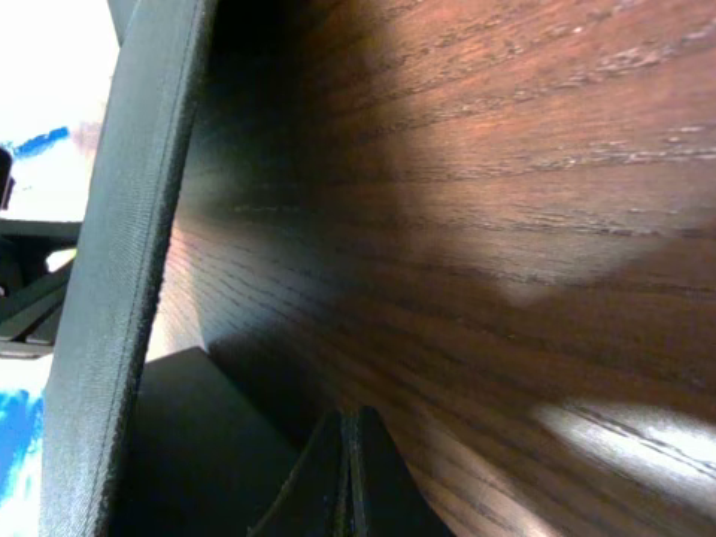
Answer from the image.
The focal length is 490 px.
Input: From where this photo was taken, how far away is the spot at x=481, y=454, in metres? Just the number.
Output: 0.084
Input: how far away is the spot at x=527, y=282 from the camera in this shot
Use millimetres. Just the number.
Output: 65
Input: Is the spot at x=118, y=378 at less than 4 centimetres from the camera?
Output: no
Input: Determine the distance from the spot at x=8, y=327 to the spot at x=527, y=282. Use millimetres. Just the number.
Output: 269
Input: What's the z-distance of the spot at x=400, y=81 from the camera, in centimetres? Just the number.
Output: 7.5
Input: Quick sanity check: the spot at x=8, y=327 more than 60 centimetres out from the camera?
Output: no
